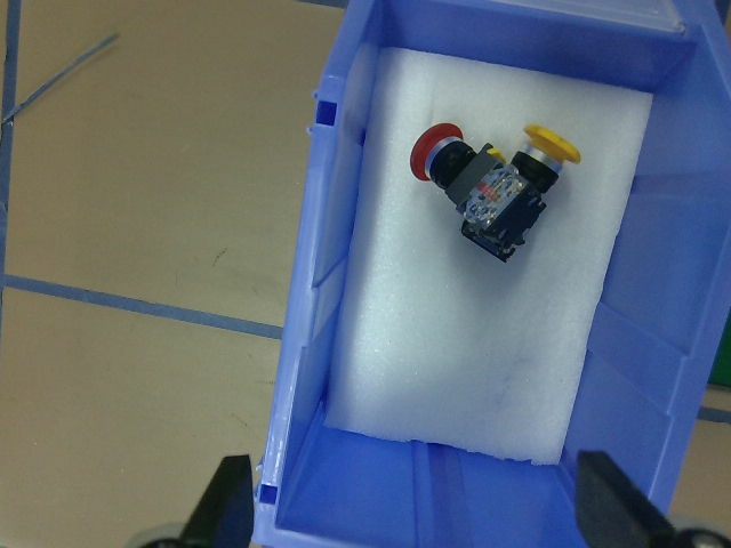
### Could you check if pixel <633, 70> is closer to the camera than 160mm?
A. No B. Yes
A

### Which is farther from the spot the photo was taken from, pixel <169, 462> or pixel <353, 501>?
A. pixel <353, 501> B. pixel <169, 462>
B

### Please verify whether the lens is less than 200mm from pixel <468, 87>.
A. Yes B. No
B

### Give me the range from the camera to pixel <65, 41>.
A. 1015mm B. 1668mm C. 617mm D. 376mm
D

